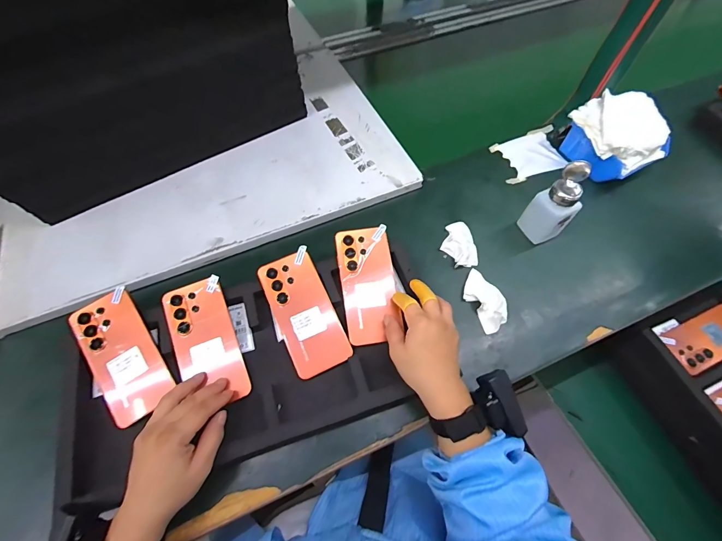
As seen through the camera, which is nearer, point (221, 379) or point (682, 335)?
point (221, 379)

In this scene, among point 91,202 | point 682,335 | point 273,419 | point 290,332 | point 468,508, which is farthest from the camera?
point 682,335

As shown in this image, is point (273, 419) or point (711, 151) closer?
point (273, 419)

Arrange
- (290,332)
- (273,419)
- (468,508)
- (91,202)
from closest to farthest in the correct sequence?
(468,508)
(273,419)
(290,332)
(91,202)

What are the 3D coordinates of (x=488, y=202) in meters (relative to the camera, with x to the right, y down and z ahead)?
(0.224, -0.119, 0.600)

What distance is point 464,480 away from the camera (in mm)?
347

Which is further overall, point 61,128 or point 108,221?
point 108,221

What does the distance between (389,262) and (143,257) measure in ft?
1.22

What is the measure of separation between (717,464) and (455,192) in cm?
63.5

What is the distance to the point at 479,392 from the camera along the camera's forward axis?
0.40 m

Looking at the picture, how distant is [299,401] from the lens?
0.43 m

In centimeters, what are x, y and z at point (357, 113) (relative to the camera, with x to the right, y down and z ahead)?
(-0.6, -31.6, 68.8)

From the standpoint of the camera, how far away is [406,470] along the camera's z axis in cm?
53.4

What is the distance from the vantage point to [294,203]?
0.57m

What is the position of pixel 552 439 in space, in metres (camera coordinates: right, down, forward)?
(0.562, 0.495, 0.999)

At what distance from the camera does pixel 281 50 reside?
0.56 metres

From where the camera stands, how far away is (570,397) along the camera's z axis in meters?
0.72

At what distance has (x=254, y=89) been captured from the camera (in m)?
0.60

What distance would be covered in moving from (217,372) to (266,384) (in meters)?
0.06

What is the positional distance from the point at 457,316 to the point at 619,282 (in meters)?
0.28

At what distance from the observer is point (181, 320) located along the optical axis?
1.483 feet

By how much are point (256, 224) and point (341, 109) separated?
321mm

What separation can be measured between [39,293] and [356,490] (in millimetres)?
528
